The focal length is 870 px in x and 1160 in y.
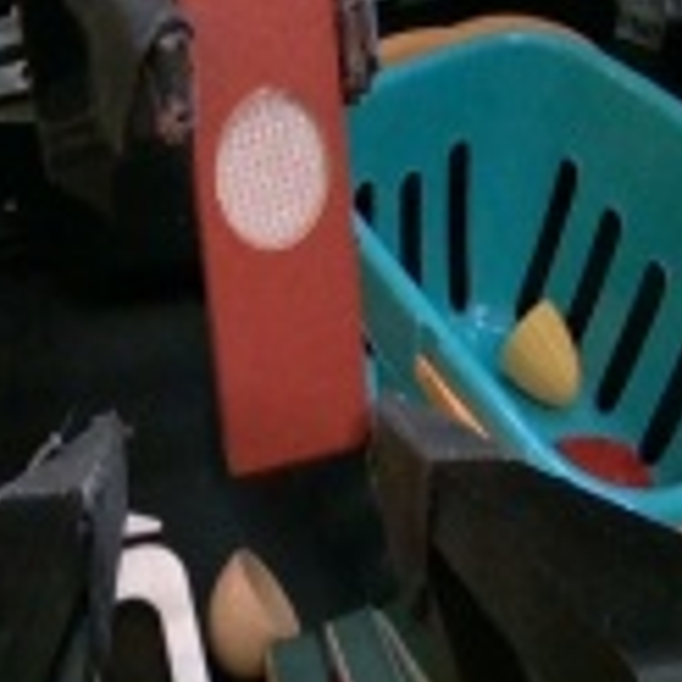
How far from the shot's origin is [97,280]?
1.813 ft

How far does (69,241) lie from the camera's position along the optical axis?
0.560 metres

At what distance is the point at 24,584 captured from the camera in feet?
0.293

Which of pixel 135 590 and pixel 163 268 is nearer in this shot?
pixel 135 590

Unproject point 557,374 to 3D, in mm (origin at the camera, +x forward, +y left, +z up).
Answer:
(473, -110, -13)

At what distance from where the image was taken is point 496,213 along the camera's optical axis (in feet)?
1.646

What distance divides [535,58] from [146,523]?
0.880ft

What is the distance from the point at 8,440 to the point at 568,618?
17.55 inches

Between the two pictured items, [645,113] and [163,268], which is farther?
[163,268]

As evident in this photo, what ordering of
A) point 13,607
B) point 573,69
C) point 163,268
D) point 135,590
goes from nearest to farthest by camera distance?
point 13,607 → point 135,590 → point 573,69 → point 163,268

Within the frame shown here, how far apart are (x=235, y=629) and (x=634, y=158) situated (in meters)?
0.255

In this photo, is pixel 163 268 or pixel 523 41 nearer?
pixel 523 41

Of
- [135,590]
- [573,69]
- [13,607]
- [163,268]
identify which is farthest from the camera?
[163,268]

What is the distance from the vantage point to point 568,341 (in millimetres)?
476

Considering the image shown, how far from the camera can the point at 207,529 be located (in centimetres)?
44.3

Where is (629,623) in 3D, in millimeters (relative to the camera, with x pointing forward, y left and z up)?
(84, -26, -19)

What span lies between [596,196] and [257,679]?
9.90 inches

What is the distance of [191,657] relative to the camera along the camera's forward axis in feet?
1.194

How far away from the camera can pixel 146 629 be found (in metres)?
0.372

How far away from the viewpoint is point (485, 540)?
106mm

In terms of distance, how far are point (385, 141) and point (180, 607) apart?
0.203 m

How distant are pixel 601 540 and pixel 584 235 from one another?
0.398m

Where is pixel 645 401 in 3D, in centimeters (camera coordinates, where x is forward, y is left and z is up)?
(45.9, -14.9, -2.3)
